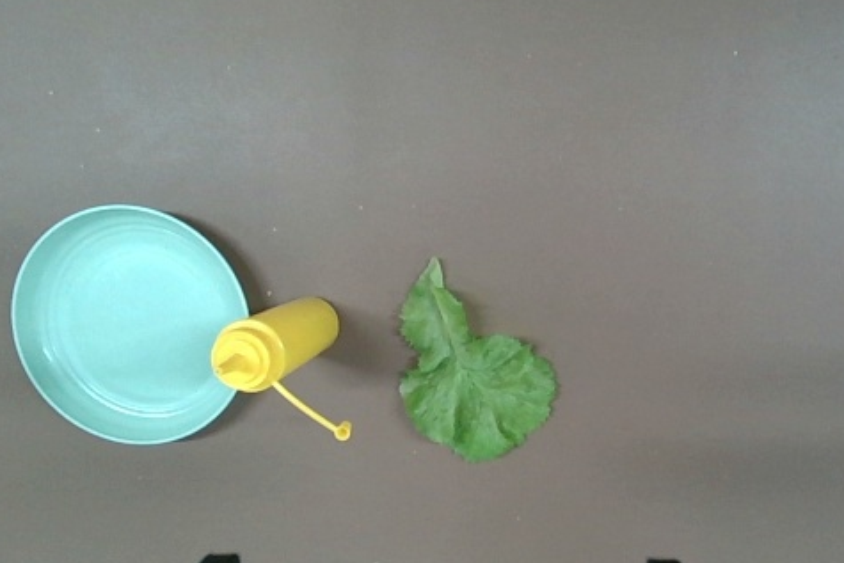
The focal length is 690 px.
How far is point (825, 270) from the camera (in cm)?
55.3
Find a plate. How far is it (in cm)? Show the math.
Pixel: (125, 295)
Edges: (107, 437), (147, 208)
Size in pixels = sqrt((147 - 107)^2 + (437 - 208)^2) = 232 px
Real size: about 19.8 cm
Depth = focal length * real size / size in pixels = 690 * 19.8 / 232 = 58.9 cm
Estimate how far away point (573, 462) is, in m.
0.589
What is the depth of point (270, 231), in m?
0.565
